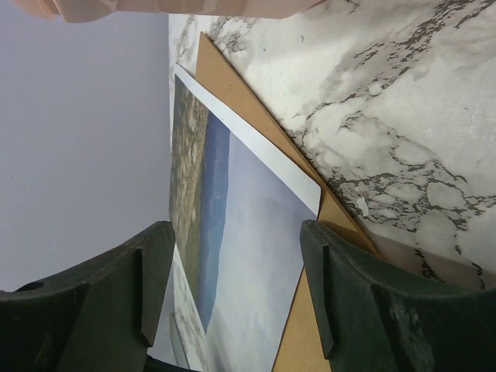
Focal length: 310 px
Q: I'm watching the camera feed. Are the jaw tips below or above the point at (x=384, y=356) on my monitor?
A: Above.
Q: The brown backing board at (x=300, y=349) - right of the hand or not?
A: Yep.
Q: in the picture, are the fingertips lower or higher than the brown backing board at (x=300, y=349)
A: Higher.
